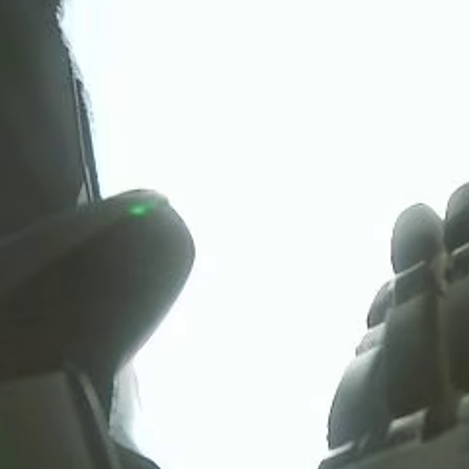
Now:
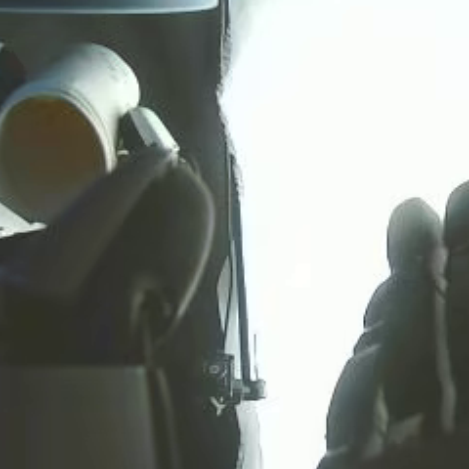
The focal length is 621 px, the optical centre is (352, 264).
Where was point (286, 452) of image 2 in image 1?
[159, 375]
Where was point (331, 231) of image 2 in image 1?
[185, 154]
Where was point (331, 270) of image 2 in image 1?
[188, 192]
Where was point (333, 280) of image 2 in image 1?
[191, 202]
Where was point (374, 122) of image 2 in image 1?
[219, 44]
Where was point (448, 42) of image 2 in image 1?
out of view
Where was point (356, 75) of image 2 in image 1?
out of view
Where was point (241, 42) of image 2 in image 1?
out of view
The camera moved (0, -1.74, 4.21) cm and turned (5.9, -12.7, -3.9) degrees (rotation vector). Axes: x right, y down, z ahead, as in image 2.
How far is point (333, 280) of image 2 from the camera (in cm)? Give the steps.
Match in image 1: (191, 202)
Lens distortion: small
Without the rotation = (191, 202) rotated by (-5.9, 12.7, 3.9) degrees = (335, 261)
Parallax in y = 261 - 280 = -19 px
Pixels from centre = 261 - 264 = -3 px
Depth = (focal length * move down - pixels from centre * move ahead) / parallax = (621 * (-1.74) - (-3) * 4.21) / (-19) = (-1080.54 - (-12.63)) / (-19) = -1067.91 / (-19) = 56.2 cm
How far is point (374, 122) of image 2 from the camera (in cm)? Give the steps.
Match in image 1: (219, 44)
Lens distortion: small
Without the rotation = (219, 44) rotated by (-5.9, 12.7, 3.9) degrees = (373, 114)
Parallax in y = 114 - 122 = -8 px, too small to triangulate
Depth ~ 46.4 cm
